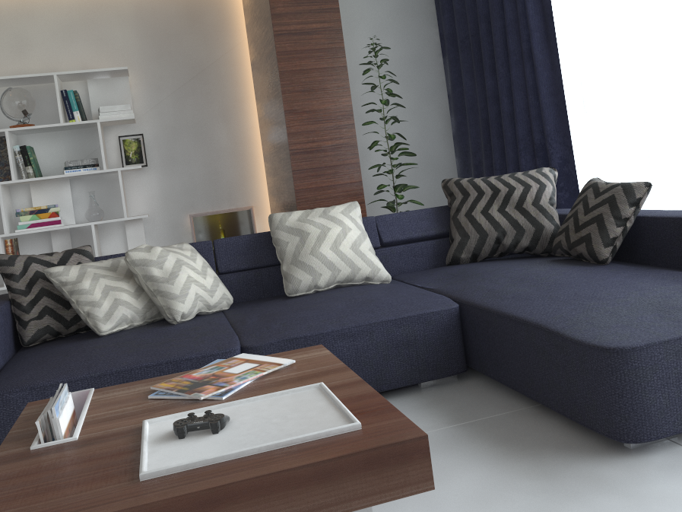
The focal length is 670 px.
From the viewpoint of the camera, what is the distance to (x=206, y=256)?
3.18 metres

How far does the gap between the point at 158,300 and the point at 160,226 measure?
2520 millimetres

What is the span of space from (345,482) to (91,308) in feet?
5.86

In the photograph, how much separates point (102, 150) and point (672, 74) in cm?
365

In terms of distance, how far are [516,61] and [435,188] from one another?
1431 millimetres

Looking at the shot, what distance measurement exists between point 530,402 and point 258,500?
1350 millimetres

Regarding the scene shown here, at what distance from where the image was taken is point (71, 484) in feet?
4.03

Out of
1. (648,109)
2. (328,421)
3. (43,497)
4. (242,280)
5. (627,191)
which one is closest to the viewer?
(43,497)

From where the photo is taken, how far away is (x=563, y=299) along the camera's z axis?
226 cm

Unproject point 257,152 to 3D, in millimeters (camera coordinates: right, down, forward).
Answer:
(-670, -827, 5321)

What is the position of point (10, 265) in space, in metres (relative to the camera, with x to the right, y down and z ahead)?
(-1.36, 0.04, 2.77)

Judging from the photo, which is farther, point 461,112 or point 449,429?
point 461,112

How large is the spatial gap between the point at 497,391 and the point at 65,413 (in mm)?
1470

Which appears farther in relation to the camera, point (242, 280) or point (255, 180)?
point (255, 180)

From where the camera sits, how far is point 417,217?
11.5 feet

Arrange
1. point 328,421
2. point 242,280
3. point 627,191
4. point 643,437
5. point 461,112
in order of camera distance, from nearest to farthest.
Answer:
point 328,421 → point 643,437 → point 627,191 → point 242,280 → point 461,112

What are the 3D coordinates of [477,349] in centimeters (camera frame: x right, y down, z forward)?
(50, 34, 252)

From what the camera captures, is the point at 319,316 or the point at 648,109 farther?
the point at 648,109

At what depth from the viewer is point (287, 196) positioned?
178 inches

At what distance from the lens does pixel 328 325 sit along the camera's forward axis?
2452mm

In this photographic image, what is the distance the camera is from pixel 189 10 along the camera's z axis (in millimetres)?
5095

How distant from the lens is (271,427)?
4.47ft

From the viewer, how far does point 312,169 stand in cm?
427
